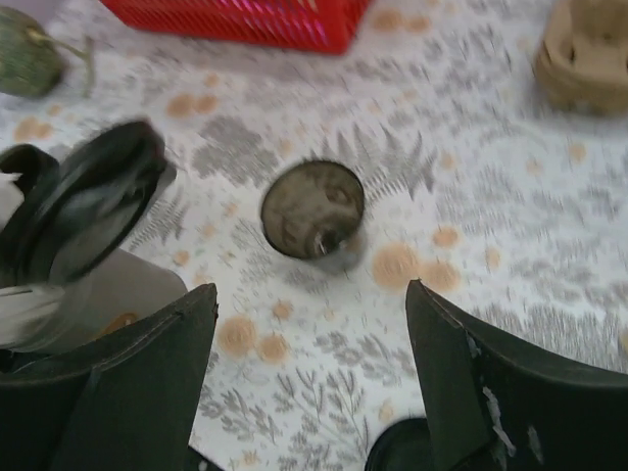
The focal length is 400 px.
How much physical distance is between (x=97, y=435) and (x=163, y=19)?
623mm

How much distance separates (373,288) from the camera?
38.2 centimetres

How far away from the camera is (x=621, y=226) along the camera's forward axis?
34.0 centimetres

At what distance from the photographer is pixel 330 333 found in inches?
14.89

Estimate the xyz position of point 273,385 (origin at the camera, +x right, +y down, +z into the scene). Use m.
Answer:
(-0.038, 0.142, 0.376)

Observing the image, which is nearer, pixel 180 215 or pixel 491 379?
pixel 491 379

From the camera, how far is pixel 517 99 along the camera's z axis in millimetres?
409

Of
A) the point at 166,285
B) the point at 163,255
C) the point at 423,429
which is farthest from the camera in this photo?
the point at 163,255

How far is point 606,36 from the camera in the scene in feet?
1.185

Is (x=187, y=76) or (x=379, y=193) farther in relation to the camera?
(x=187, y=76)

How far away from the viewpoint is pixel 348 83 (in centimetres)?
47.6

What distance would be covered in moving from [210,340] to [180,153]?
421mm

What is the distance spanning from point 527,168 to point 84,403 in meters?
0.408

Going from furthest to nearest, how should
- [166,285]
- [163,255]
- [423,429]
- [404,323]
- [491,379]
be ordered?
[163,255] > [166,285] > [404,323] > [423,429] > [491,379]

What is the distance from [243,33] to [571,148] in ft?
1.336

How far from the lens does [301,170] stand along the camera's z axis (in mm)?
345

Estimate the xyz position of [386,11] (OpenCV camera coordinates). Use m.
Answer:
(0.090, -0.279, 0.499)

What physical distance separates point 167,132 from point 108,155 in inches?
16.04

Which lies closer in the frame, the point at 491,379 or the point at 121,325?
the point at 491,379

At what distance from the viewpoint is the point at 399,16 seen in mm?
490

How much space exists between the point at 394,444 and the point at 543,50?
0.356m

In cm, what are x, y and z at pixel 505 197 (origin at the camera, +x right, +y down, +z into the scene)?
(18.1, -3.6, 37.7)

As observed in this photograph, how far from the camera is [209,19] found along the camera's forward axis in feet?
1.699
